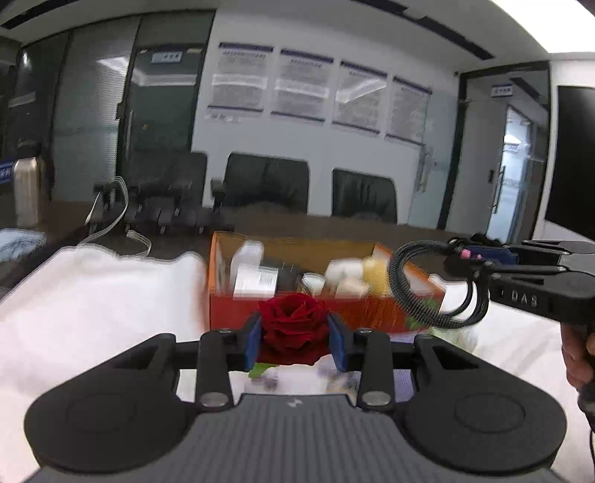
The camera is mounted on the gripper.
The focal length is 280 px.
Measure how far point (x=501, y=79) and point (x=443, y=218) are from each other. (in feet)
Close to 6.7 feet.
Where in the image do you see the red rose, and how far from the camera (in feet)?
(x=292, y=329), 0.4 feet
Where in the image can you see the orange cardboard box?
(x=238, y=308)
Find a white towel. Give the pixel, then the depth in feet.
(x=93, y=297), 1.0 feet
